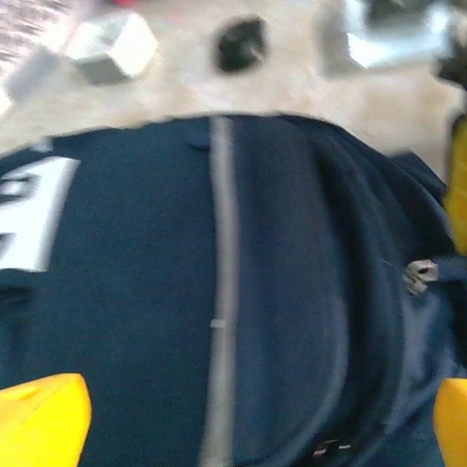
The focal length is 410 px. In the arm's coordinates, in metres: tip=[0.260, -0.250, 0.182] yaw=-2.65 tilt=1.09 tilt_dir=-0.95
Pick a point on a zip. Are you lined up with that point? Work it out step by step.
Zip: pixel (215, 459)
Spot straight below the gripper: (302, 444)
Error right in the image ~ -0.034 m
Error up in the image ~ -0.004 m
Image right, in the arm's axes = (cos(yaw), sin(yaw)) = (cos(-2.65), sin(-2.65)) = (-0.882, -0.472)
Image up, in the arm's axes = (-sin(yaw), cos(yaw)) = (0.472, -0.882)
Move = error right * image right + error up * image up = -0.034 * (-0.882, -0.472) + (-0.004) * (0.472, -0.882) = (0.028, 0.020) m
Target = tip + move = (0.260, -0.250) + (0.028, 0.020) = (0.288, -0.230) m
Distance to move = sqrt(0.028**2 + 0.020**2) = 0.034 m
Lined up (within 0.02 m)? 0.034 >= 0.02, so no
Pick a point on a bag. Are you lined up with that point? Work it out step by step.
Bag: pixel (263, 303)
Spot straight below the gripper: (302, 444)
Error right in the image ~ -0.015 m
Error up in the image ~ 0.058 m
Image right, in the arm's axes = (cos(yaw), sin(yaw)) = (cos(-2.65), sin(-2.65)) = (-0.882, -0.472)
Image up, in the arm's axes = (-sin(yaw), cos(yaw)) = (0.472, -0.882)
Move = error right * image right + error up * image up = -0.015 * (-0.882, -0.472) + 0.058 * (0.472, -0.882) = (0.041, -0.044) m
Target = tip + move = (0.260, -0.250) + (0.041, -0.044) = (0.301, -0.294) m
Distance to move = sqrt(0.041**2 + (-0.044)**2) = 0.060 m
Lined up (within 0.02 m)? 0.060 >= 0.02, so no
